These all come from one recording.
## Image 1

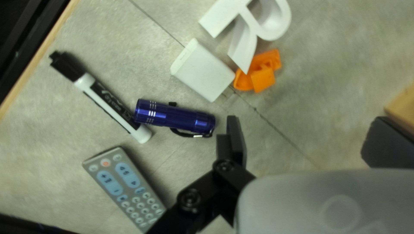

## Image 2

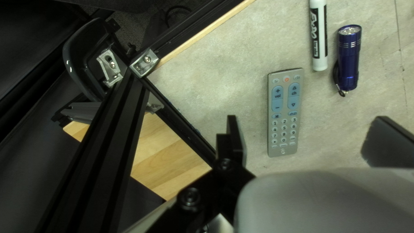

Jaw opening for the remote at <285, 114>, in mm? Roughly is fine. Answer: 49 millimetres
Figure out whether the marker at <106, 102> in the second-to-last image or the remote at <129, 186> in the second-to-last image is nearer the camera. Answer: The marker
